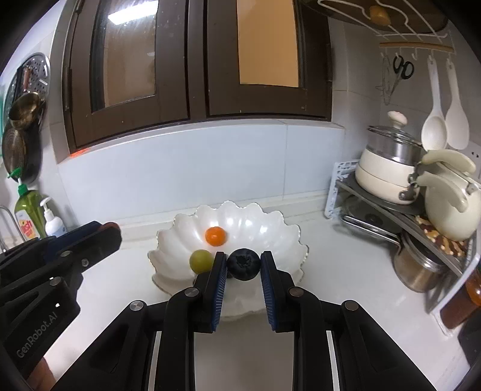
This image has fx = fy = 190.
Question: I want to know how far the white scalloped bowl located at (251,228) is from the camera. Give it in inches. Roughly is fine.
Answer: It's about 17 inches away.

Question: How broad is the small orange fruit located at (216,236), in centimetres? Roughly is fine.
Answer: About 5 centimetres across.

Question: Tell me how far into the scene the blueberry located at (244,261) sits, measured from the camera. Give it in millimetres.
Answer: Roughly 116 millimetres from the viewpoint.

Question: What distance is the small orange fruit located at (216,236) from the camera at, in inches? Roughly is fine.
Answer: Its depth is about 15 inches.

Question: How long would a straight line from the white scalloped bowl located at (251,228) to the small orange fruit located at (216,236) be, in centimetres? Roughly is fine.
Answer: I get 8 centimetres.

